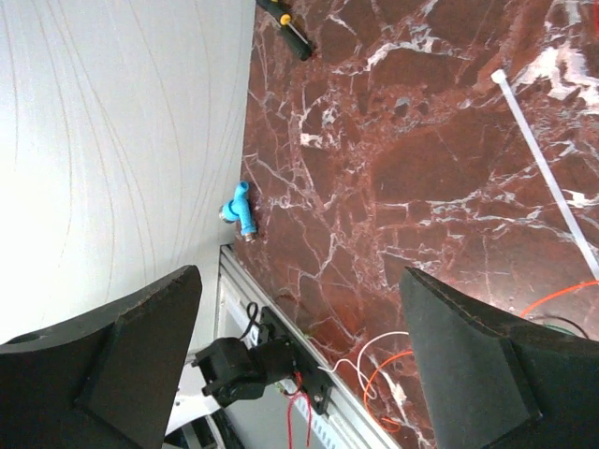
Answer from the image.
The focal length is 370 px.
distance gripper fingertips→the yellow-handled screwdriver?
approx. 43cm
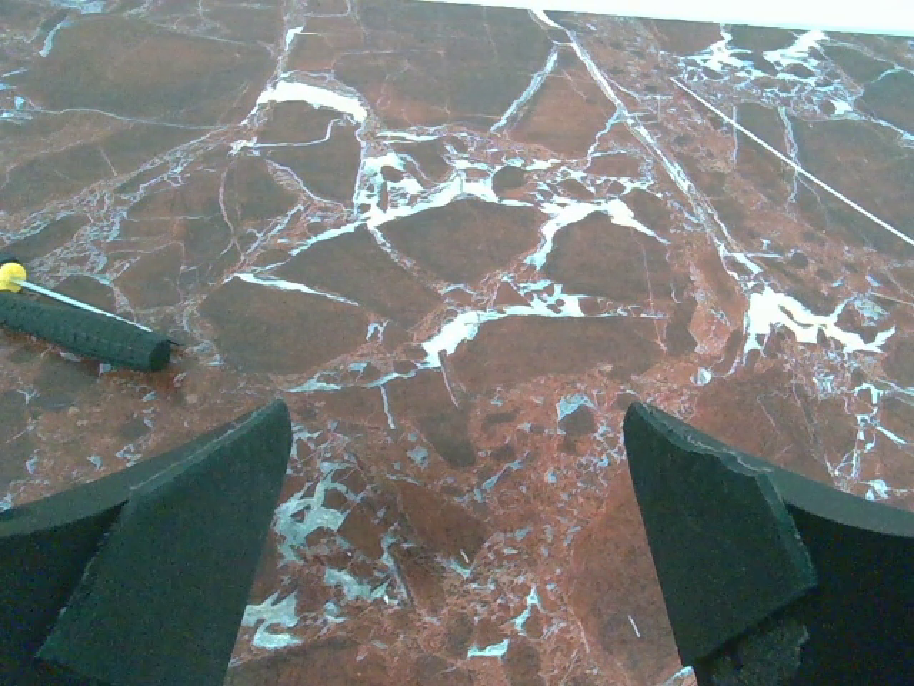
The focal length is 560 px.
distance gripper fingertips→the straight pale strip at [693, 93]?
approx. 36cm
